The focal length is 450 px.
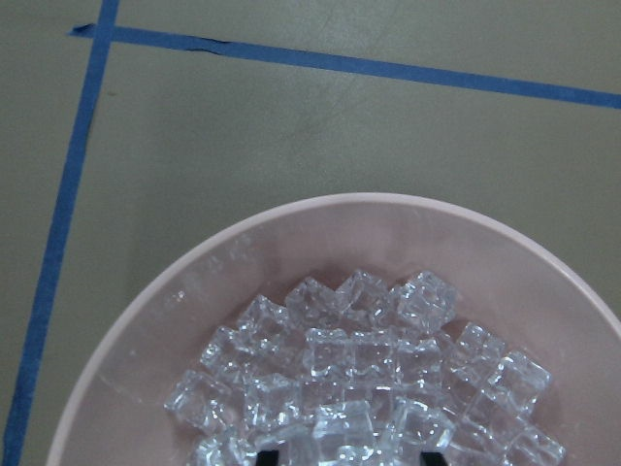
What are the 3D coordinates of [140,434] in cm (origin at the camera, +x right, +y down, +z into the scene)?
(-6.8, 8.1, 17.8)

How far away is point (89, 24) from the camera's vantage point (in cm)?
26.0

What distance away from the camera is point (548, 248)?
26.0cm

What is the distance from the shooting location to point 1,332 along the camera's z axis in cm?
22.5

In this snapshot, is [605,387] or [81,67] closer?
[605,387]

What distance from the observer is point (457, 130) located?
26.8 cm

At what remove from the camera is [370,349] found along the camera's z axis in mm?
203

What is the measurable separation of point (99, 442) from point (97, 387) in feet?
0.078

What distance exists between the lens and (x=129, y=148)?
248 mm

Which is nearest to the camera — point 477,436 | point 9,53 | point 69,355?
point 477,436

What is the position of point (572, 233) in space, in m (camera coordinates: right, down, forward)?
(0.154, 0.001, 0.264)

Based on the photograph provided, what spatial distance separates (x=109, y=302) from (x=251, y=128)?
0.398ft

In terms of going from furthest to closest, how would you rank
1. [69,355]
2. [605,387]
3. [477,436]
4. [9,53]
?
[9,53] > [69,355] > [477,436] > [605,387]

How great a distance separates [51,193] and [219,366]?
133 millimetres

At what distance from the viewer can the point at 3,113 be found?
9.68 inches

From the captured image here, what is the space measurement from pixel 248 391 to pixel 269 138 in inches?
5.40

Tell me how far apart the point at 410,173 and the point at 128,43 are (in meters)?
0.180

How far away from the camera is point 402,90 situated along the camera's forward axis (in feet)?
0.886

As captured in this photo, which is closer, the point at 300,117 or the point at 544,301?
the point at 544,301

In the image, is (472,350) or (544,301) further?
(472,350)

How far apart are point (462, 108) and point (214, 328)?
19.2 centimetres

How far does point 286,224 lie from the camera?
161 millimetres

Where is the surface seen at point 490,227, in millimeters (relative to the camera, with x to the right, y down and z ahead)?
(63, -1, 158)
